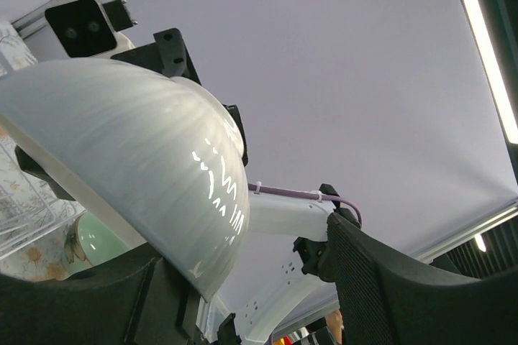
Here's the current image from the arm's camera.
Tell me whether the rack at (16,211) is left or right of the end effector.
Pretty sure it's left.
What depth does the camera see the rack at (16,211) at (mm)?
About 426 millimetres from the camera.
